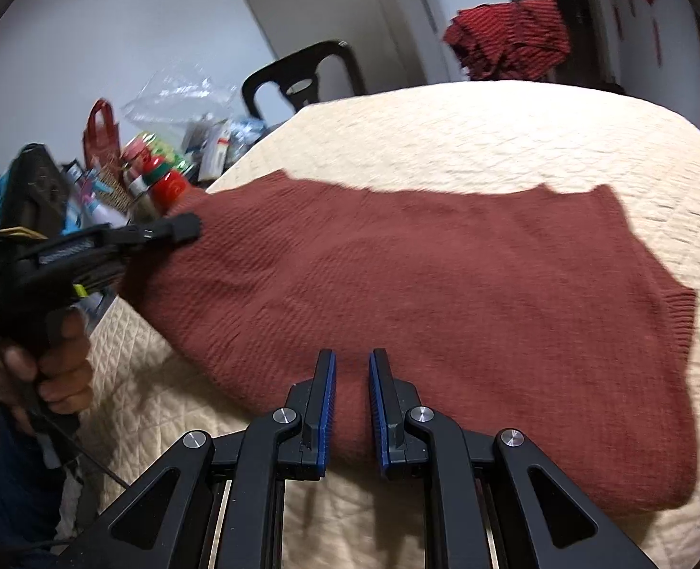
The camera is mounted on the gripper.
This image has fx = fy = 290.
What's the spatial distance between the quilted bench near column 520, row 141 and point column 457, row 363? Answer in a sentence.
The Euclidean distance from the quilted bench near column 520, row 141 to point column 457, row 363 measures 26.0 cm.

Now find how far point column 306, row 102 is from point column 439, row 111. Reply in plain English.
Straight-line distance, point column 439, row 111 to point column 306, row 102: 59.6 cm.

I want to know how far the quilted bench near column 520, row 141 is from the camera. Answer in a sentence.
Measured from the camera, the quilted bench near column 520, row 141 is 24.4 cm away.

Camera-wise, point column 245, row 130 or point column 457, row 476, which is closer? Answer in a sentence.
In the depth comparison of point column 245, row 130 and point column 457, row 476, the closer one is point column 457, row 476.

